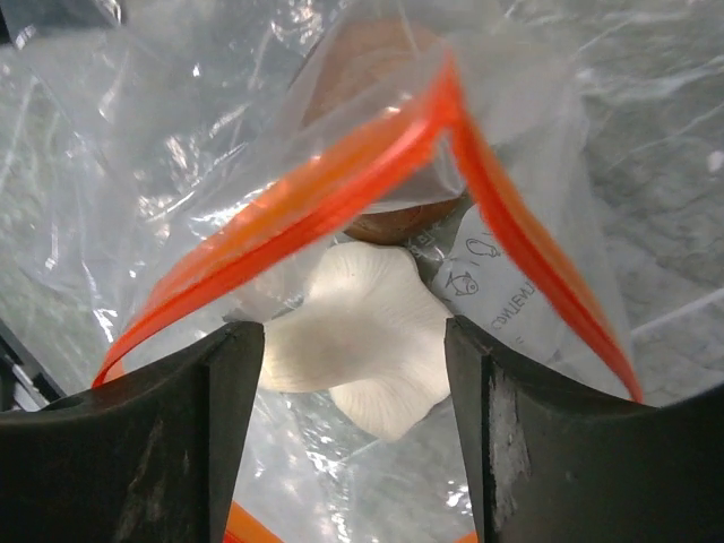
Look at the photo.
[request] Judging by depth only, is the spot at (15, 398) nearer to the viewer than the spot at (576, 494)? Yes or no?
[reply] No.
[request] I need to know if the spot at (398, 85) is closer than 340 mm to the camera. Yes or no?
[reply] Yes.
[request] Let me know the depth of the spot at (535, 322). (Unit: mm) Number only.
[reply] 153
[request] How much farther off is the spot at (141, 36) than the spot at (533, 328) in mm? Number only.
[reply] 63
[request] Please estimate how far the spot at (398, 85) lies from the spot at (533, 328). (Unit: mm) Number only.
[reply] 95
[request] Q: distance between the spot at (535, 322) and the spot at (576, 494) in mm? Number only.
[reply] 100
